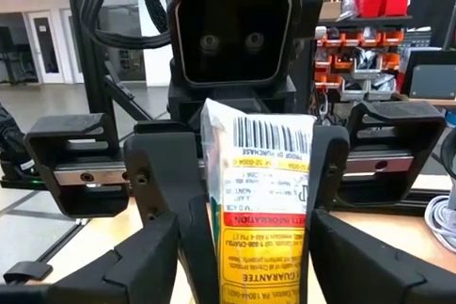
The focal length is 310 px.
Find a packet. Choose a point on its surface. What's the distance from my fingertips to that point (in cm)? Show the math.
Where the fingertips would meet: pixel (241, 222), depth ≈ 10.9 cm
Packet: pixel (256, 144), depth ≈ 8.7 cm
Ahead = object depth − fingertip depth = 8.7 − 10.9 = -2.2 cm
Right of the fingertips ≈ 0.2 cm
Down from the fingertips ≈ -2.6 cm
Distance = √(ahead² + right² + down²) = √((-2.2)² + 0.2² + (-2.6)²) = 3.4 cm
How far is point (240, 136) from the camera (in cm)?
8.7
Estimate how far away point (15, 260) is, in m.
1.75
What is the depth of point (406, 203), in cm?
52.4
